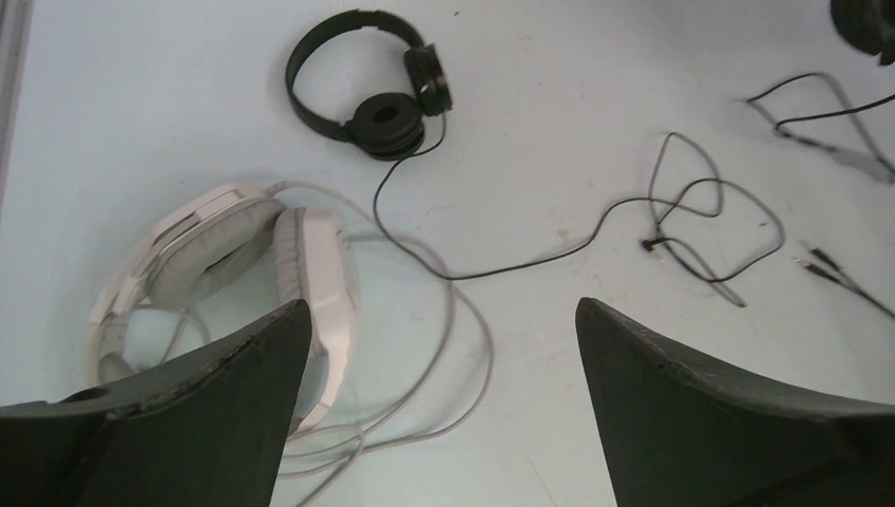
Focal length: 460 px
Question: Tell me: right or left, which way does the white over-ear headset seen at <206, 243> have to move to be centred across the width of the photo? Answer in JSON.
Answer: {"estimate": "right"}

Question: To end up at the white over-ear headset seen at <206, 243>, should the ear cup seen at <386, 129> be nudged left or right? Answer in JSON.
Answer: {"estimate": "left"}

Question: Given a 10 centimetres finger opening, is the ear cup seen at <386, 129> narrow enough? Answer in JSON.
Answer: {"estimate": true}

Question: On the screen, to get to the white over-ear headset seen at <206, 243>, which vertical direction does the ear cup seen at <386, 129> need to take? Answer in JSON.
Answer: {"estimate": "down"}

